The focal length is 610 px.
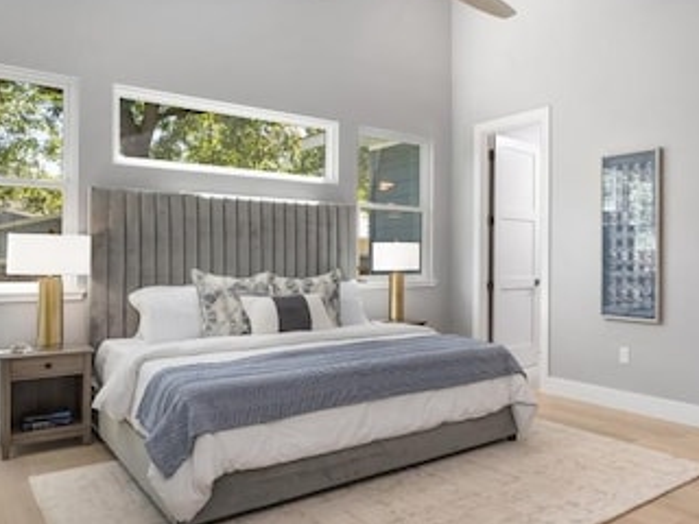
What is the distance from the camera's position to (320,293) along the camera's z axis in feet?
15.0

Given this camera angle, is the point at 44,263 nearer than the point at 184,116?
Yes

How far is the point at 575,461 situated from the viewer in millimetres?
3276

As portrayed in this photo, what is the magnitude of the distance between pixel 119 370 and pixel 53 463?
0.80 metres

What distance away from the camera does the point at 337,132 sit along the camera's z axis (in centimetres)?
559

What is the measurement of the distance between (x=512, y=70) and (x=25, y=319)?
420cm

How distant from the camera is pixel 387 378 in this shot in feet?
10.4

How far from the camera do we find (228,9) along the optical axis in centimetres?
513

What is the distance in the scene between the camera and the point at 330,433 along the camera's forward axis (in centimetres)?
299

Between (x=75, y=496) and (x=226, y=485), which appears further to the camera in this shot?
(x=75, y=496)

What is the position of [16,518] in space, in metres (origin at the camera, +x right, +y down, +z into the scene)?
(-1.44, 1.16, 3.14)

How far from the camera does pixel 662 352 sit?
4054 mm

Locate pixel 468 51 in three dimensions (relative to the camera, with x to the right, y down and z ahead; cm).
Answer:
(121, -209, 591)

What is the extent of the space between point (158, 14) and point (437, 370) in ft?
11.2

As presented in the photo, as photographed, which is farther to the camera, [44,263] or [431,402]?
[44,263]

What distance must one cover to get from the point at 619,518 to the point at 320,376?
153 centimetres

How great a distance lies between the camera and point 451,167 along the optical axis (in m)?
6.13

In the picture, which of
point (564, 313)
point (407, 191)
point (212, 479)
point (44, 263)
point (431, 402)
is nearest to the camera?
point (212, 479)

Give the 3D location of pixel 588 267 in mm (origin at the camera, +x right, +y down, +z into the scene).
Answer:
(1948, 44, 4662)

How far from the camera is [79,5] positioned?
4639 millimetres

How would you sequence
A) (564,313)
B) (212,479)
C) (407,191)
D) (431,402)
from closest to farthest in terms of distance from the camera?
(212,479)
(431,402)
(564,313)
(407,191)

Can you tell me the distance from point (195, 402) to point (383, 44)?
13.6 ft

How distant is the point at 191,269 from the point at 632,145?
3401mm
